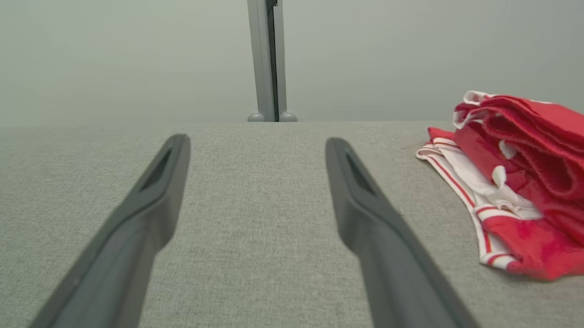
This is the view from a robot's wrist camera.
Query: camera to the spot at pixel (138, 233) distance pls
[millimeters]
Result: It's roughly 71mm from the lens.
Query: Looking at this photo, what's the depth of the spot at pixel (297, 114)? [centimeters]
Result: The spot at pixel (297, 114) sits about 77.2cm away.
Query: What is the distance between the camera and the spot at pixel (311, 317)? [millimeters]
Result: Its depth is about 223mm.
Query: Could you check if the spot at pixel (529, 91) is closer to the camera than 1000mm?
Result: yes
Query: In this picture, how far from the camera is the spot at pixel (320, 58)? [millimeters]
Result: 695mm from the camera.
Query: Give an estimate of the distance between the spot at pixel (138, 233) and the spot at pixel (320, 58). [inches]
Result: They're about 26.4in apart.
